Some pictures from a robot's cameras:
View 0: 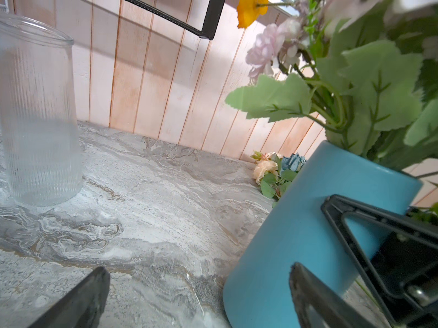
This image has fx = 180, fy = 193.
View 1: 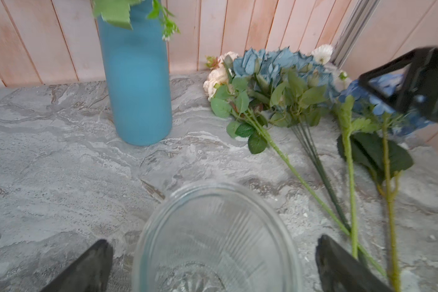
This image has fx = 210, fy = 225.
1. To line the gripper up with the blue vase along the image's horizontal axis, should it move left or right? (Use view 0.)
right
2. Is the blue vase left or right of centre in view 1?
left
